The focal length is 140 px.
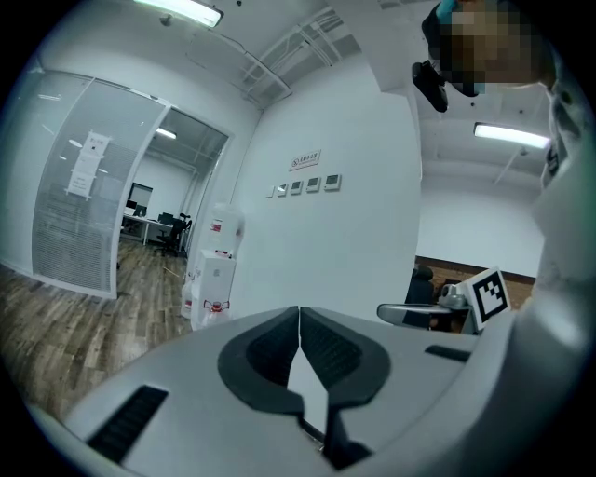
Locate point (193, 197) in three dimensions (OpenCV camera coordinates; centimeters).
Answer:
(-357.3, -143.9, 412.7)

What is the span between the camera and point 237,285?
45.62 inches

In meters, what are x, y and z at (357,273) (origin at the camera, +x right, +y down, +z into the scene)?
(0.249, 0.144, 0.548)

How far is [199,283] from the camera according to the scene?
3.371 feet

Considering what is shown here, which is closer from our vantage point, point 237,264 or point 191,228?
point 237,264

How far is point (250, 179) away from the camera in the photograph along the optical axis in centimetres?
140.4

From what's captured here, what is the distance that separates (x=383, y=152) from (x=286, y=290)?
0.882 m

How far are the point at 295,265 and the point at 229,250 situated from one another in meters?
0.751

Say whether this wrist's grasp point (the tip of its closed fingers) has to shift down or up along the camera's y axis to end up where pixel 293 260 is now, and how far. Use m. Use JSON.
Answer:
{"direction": "down", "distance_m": 0.070}

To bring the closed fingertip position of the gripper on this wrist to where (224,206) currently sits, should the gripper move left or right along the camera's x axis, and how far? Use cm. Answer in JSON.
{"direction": "left", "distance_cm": 62.7}

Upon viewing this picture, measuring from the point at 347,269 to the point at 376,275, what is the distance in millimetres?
123

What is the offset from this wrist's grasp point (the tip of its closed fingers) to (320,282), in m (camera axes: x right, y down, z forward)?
(0.106, 0.157, 0.538)

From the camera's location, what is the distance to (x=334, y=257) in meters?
0.630

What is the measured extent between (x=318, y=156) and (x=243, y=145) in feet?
4.975

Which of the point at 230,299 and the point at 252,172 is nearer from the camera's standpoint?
the point at 230,299

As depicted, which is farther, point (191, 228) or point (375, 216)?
point (191, 228)

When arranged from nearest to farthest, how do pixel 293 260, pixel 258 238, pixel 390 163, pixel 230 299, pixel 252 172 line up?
pixel 390 163 < pixel 293 260 < pixel 258 238 < pixel 230 299 < pixel 252 172

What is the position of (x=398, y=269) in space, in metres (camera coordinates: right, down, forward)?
(0.371, 0.114, 0.447)

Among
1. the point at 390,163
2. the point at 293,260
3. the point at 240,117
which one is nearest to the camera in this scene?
the point at 390,163

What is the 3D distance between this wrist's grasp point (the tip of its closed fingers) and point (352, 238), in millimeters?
537

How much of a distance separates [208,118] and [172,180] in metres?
3.563

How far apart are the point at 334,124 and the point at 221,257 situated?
1.353 metres

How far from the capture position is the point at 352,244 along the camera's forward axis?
23.07 inches

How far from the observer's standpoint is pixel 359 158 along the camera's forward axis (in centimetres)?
62.7

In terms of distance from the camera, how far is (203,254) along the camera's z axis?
1071mm

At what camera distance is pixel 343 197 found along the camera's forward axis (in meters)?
0.658

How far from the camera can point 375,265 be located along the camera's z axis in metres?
0.505
